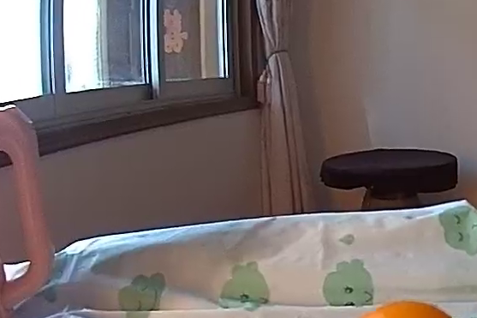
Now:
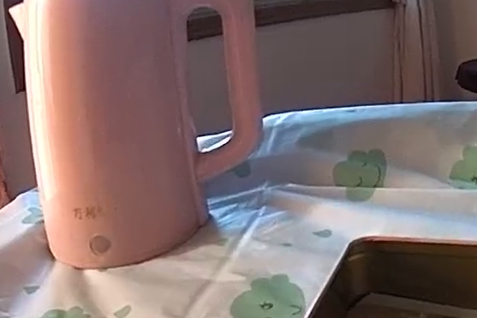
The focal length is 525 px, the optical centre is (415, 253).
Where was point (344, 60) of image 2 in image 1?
[209, 164]
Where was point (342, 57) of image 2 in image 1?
[207, 161]
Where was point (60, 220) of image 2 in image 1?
out of view
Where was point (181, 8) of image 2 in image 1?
out of view
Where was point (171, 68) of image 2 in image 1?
out of view
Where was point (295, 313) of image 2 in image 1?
out of view
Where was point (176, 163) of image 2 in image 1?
out of view
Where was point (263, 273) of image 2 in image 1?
out of view
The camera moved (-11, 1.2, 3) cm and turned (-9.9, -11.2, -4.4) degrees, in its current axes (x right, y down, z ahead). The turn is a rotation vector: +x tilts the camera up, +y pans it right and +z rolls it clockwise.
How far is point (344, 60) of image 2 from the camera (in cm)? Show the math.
Match in image 1: (209, 164)
Lens distortion: too large to triangulate
Depth: about 193.2 cm
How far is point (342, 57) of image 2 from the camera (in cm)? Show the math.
Match in image 1: (207, 161)
Lens distortion: too large to triangulate
Depth: about 191.5 cm
